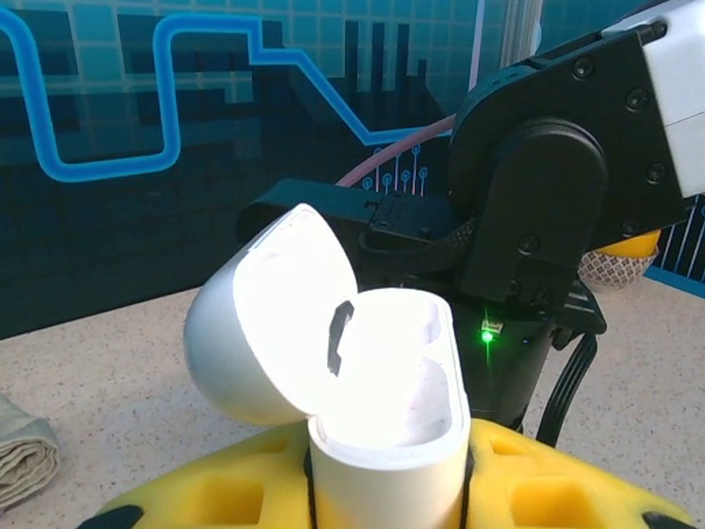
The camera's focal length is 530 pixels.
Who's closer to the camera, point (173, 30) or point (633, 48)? Point (633, 48)
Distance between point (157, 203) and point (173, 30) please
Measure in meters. 0.177 m
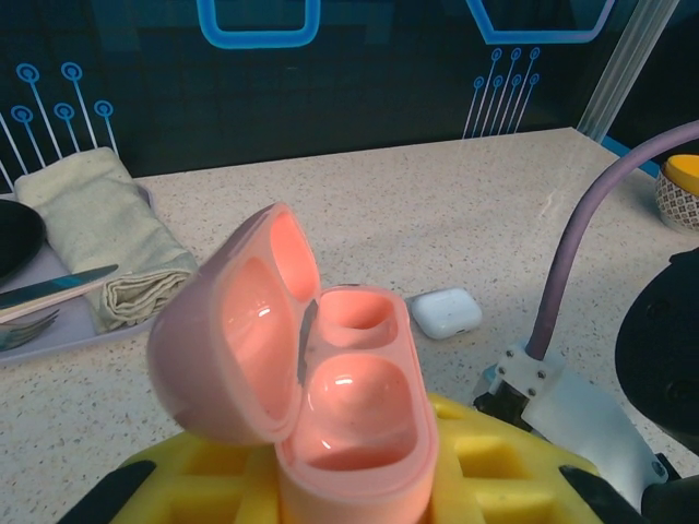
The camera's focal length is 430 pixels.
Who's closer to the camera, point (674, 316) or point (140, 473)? Point (140, 473)
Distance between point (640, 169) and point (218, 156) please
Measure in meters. 0.637 m
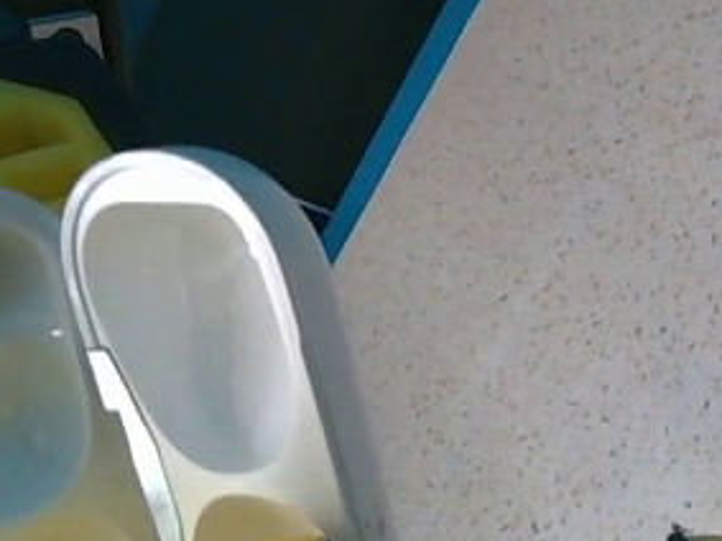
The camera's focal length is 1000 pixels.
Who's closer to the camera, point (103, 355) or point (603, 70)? Point (103, 355)
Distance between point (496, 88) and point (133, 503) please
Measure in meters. 0.495 m
